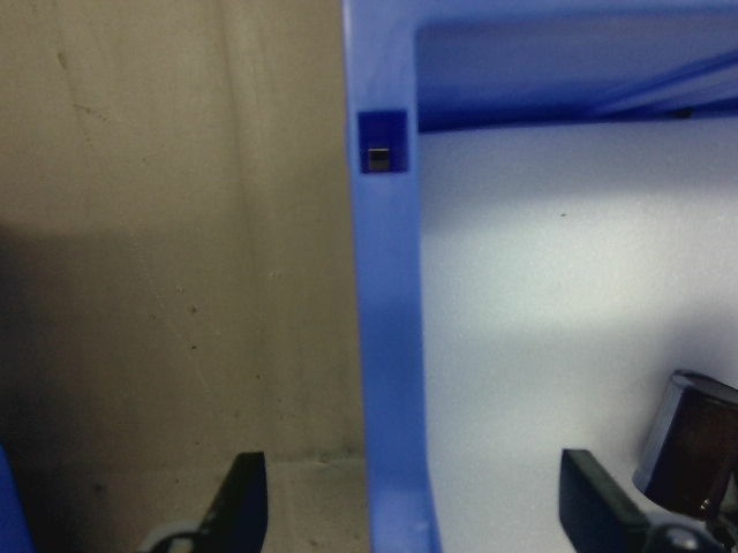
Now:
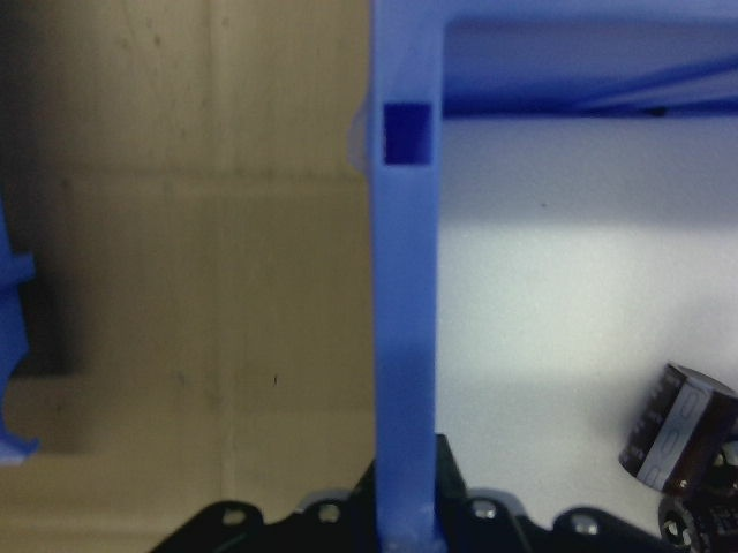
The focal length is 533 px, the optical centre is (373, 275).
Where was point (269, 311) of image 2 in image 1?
out of view
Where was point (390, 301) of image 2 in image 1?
moved
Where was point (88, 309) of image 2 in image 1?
out of view
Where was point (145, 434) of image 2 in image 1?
out of view
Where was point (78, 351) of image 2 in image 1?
out of view
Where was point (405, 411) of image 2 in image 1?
moved
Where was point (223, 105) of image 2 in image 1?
[284, 393]
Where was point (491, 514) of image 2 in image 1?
on the gripper
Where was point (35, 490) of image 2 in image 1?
out of view
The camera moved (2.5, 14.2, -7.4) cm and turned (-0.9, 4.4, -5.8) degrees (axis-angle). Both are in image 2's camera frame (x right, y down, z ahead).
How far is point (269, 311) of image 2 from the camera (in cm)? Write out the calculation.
Same point in image 1: out of view, so can't triangulate
Depth: about 33.6 cm
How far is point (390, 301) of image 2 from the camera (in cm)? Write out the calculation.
Same point in image 1: it moved, so can't triangulate
Depth: about 10.4 cm
